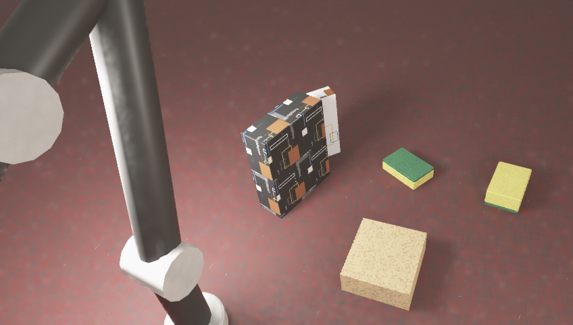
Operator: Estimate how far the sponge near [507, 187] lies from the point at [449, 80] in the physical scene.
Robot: Straight line: 450 mm.
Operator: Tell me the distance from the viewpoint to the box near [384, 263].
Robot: Estimated at 746 mm.
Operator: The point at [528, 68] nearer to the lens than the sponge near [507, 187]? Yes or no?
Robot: No
